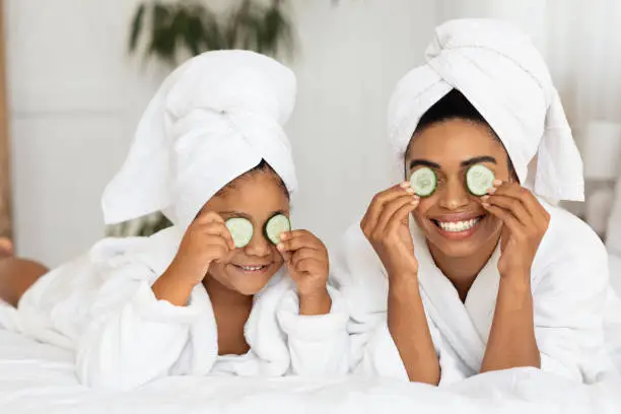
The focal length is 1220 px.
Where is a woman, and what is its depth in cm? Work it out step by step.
Position in the image: (477, 233)
Opposite edges: (465, 376), (486, 20)
Apparent span = sqrt((486 - 465)^2 + (376 - 20)^2) = 357 px
Physical span ≈ 46.5 cm
Depth = focal length * physical span / apparent span = 1220 * 46.5 / 357 = 158.9 cm
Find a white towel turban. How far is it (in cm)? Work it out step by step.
Position in the image: (496, 98)
Opposite edges: (427, 48), (581, 165)
Apparent span = sqrt((581 - 427)^2 + (165 - 48)^2) = 193 px
Physical span ≈ 25.5 cm
Depth = focal length * physical span / apparent span = 1220 * 25.5 / 193 = 161.2 cm
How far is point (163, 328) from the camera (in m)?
1.553
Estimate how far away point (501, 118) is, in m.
1.586
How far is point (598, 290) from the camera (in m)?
1.580
